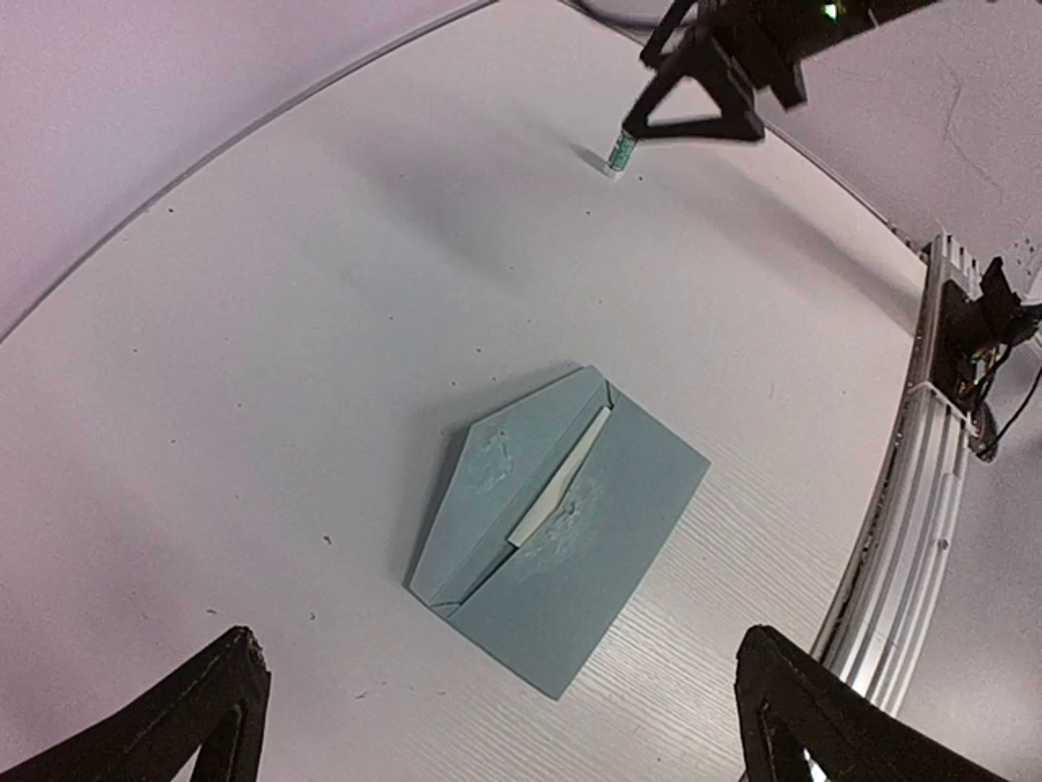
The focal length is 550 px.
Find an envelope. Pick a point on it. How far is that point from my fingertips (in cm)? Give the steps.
Where the fingertips would meet: at (504, 667), depth ≈ 9.3 cm
Envelope: at (606, 549), depth ≈ 38.3 cm
Ahead = object depth - fingertip depth = 38.3 - 9.3 = 29.0 cm
Right of the fingertips ≈ 7.3 cm
Down from the fingertips ≈ 6.8 cm
Total distance = √(ahead² + right² + down²) = √(29.0² + 7.3² + 6.8²) = 30.7 cm
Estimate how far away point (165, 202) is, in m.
0.437
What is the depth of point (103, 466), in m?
0.338
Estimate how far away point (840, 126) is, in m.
0.606
